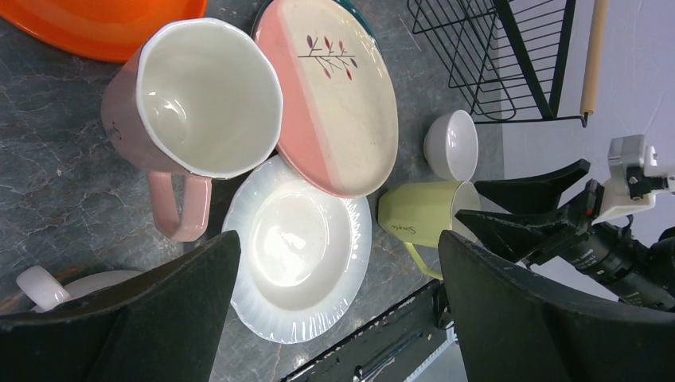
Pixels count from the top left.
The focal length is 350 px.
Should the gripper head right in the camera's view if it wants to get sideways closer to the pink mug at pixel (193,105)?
no
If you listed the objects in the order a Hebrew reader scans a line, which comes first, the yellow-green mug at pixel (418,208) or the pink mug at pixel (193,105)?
the yellow-green mug
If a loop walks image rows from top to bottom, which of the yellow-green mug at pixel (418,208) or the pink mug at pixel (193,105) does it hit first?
the pink mug
